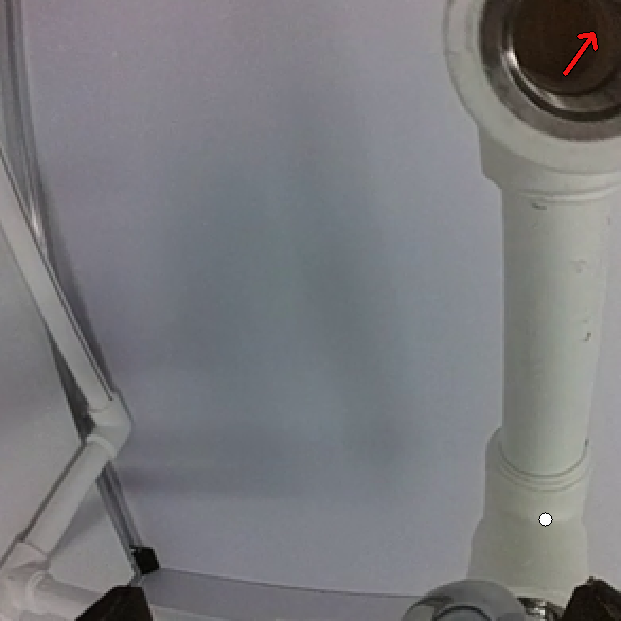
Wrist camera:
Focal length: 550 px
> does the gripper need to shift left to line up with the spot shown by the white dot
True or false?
False.
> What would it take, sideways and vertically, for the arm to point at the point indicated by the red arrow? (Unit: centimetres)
Move 3.1 centimetres to the right and 9.8 centimetres up.
